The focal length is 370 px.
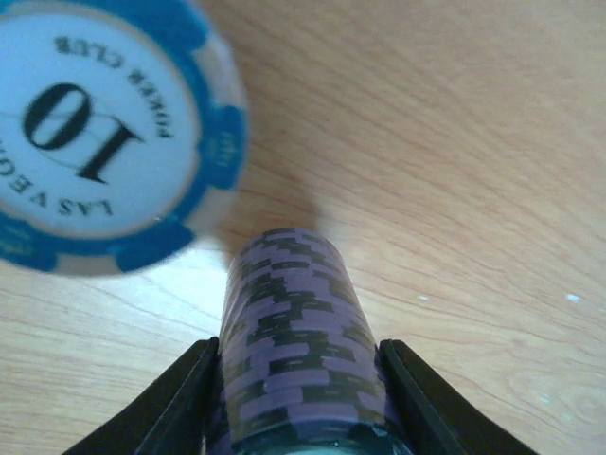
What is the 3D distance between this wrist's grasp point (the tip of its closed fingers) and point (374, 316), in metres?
0.073

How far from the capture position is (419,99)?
0.417ft

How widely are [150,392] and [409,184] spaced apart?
0.111m

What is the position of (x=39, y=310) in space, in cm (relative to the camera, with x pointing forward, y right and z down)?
(11.9, -8.5, 2.6)

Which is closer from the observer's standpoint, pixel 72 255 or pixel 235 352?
pixel 72 255

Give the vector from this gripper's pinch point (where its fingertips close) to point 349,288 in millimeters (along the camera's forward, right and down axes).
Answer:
(12, 14, -17)

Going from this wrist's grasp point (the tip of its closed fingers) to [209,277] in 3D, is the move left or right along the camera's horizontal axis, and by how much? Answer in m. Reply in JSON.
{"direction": "left", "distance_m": 0.033}

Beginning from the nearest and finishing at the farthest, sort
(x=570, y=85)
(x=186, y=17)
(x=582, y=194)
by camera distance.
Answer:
(x=186, y=17)
(x=570, y=85)
(x=582, y=194)

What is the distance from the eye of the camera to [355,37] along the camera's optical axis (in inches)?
4.47

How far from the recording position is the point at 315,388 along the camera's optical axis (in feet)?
0.223

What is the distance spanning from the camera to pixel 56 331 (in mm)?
124

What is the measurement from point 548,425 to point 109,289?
277 mm

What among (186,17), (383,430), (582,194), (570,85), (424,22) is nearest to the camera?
(186,17)

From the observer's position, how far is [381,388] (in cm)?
7.6

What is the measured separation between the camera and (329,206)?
0.134 meters

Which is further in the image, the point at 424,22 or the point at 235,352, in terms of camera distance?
the point at 424,22

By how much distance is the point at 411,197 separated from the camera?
0.142 metres

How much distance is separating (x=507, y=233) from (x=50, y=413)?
0.198m

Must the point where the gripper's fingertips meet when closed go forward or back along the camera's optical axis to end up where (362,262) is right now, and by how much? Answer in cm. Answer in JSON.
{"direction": "forward", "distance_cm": 5.2}

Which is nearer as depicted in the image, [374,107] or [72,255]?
[72,255]

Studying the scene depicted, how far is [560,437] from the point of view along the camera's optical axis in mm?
250

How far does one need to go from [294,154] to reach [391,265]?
0.063 meters

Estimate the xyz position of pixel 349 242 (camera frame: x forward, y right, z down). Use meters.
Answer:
(0.142, 0.019, 0.005)

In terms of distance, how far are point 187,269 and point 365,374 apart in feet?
0.249

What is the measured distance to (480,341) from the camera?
0.187 m

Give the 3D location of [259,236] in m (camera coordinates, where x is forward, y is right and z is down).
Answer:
(0.121, -0.013, 0.002)
